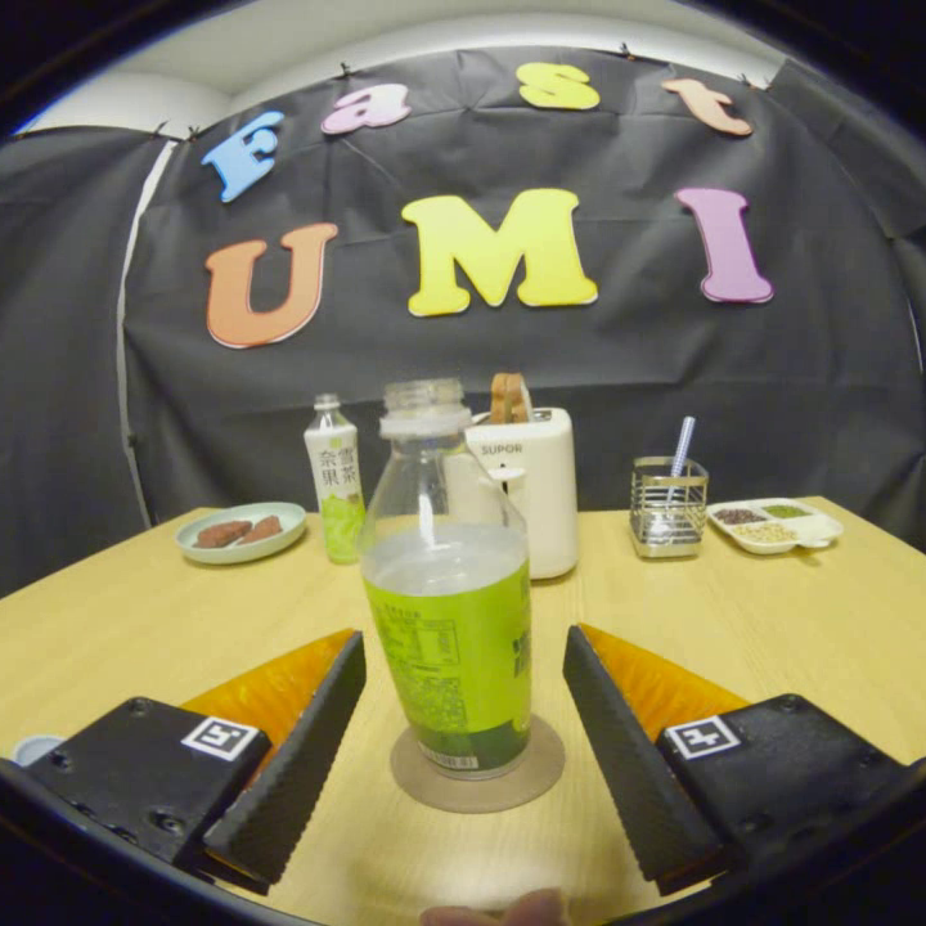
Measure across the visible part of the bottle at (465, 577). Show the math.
Real span ~ 5.6 cm
Opposite edges: (365, 584), (527, 574)
Span in the image = sqrt((527 - 365)**2 + (584 - 574)**2) = 162 px
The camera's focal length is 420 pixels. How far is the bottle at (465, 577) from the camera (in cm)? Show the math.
Distance = focal length * real span / span in the image = 420 * 5.6 / 162 = 14.5 cm
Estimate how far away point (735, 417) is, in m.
0.61
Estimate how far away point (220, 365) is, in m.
0.72
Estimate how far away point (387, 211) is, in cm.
63.0
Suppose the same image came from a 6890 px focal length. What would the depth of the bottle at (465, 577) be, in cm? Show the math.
Distance = focal length * real span / span in the image = 6890 * 5.6 / 162 = 238.2 cm
